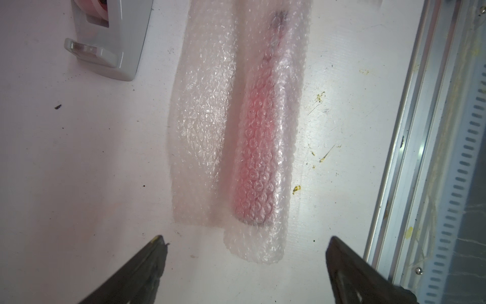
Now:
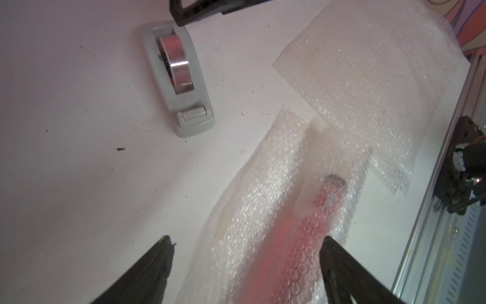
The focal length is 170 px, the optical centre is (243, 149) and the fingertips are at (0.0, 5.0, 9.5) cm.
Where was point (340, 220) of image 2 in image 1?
[288, 66]
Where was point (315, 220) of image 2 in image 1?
[265, 79]
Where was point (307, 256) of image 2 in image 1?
[261, 119]
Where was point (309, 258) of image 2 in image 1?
[263, 121]
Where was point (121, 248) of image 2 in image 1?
[107, 184]
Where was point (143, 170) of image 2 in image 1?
[87, 116]
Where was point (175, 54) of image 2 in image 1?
out of view
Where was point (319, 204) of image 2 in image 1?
[263, 58]
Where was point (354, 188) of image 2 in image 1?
[295, 20]
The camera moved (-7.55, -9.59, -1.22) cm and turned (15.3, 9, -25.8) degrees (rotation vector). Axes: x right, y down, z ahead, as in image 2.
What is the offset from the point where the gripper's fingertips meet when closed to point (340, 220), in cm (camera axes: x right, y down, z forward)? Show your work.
In image 1: (288, 66)
Lens distortion: small, but non-square pixels can throw off triangulation
Estimated depth ≈ 20.0 cm
Right of the camera ≈ 11.5 cm
Down from the camera ≈ 7.8 cm
Offset = (right, down, depth) − fingertips = (11.5, 7.8, 20.0) − (0.0, 5.0, 9.5) = (11.5, 2.8, 10.5) cm
Between the fingers? no
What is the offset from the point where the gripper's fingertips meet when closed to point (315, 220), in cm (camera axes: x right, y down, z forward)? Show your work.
In image 1: (265, 79)
Lens distortion: small, but non-square pixels can throw off triangulation
Estimated depth ≈ 20.7 cm
Right of the camera ≈ 8.7 cm
Down from the camera ≈ 8.1 cm
Offset = (right, down, depth) − fingertips = (8.7, 8.1, 20.7) − (0.0, 5.0, 9.5) = (8.7, 3.1, 11.2) cm
Between the fingers? no
